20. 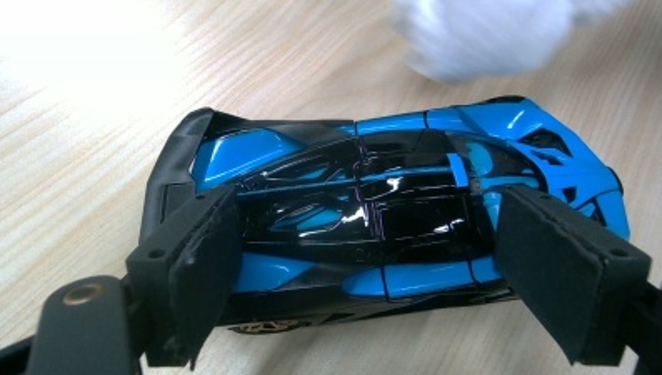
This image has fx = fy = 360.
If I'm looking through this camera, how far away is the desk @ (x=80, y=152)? Somewhere near 6.0 in.
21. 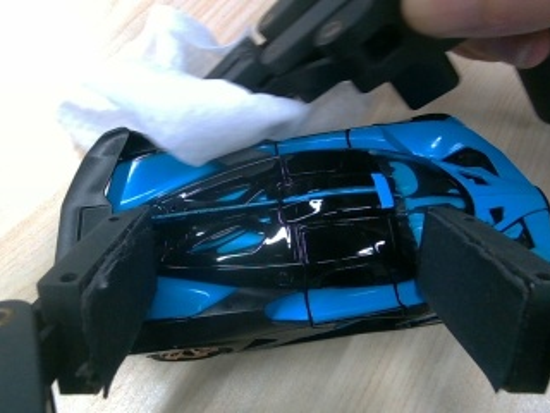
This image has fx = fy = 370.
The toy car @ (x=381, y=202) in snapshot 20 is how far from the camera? Roughly 3.7 in from the viewpoint.
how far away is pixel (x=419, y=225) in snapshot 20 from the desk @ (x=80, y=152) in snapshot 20 Approximately 5.6 in.
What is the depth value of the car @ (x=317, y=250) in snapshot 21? Roughly 3.7 in.
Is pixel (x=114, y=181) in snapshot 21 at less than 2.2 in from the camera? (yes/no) no
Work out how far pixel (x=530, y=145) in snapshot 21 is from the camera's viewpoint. The depth is 6.5 in.
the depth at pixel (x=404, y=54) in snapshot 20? Looks like 7.1 in.
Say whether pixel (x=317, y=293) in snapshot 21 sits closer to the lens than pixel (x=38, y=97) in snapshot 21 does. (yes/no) yes
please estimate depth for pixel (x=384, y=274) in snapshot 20 Approximately 3.9 in.
